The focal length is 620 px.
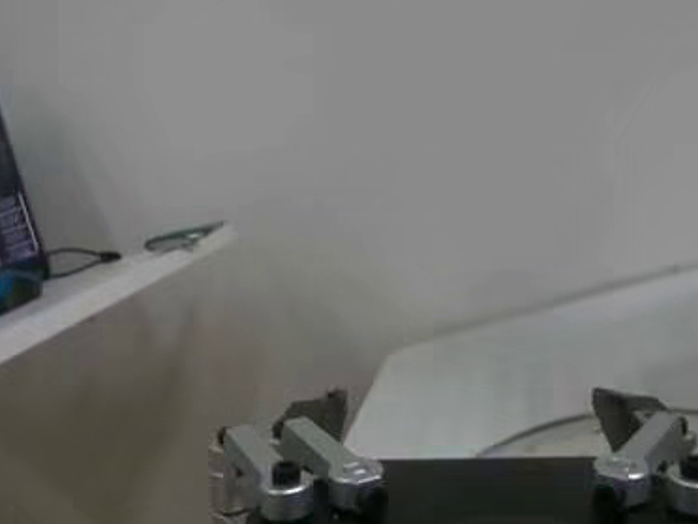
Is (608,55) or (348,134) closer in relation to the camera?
(608,55)

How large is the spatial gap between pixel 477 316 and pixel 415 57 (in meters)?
0.31

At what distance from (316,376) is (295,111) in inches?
13.26

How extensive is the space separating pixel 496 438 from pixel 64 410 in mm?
728

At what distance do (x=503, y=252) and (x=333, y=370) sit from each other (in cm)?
27.3

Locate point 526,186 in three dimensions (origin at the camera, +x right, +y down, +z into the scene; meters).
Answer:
(0.201, -0.085, 0.675)

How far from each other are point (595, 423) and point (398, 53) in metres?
0.45

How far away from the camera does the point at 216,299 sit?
0.84 m

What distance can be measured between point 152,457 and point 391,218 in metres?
0.51

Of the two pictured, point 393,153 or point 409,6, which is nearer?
point 409,6

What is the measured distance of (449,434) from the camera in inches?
19.78

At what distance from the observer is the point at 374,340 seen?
0.78 meters

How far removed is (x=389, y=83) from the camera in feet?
2.27

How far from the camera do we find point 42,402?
0.97 meters

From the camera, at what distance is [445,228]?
0.72 meters

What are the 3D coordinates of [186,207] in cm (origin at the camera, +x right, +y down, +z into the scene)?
(-20.0, -6.9, 81.3)

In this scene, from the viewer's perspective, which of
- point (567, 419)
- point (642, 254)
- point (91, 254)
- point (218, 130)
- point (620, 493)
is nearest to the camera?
point (620, 493)

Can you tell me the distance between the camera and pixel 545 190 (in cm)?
67.0

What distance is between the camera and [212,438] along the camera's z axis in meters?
0.90

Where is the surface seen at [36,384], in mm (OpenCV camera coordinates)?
(-449, 177, 970)

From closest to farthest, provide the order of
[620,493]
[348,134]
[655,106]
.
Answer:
[620,493], [655,106], [348,134]

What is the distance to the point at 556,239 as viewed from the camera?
2.232 feet

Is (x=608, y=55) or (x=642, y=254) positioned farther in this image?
(x=642, y=254)
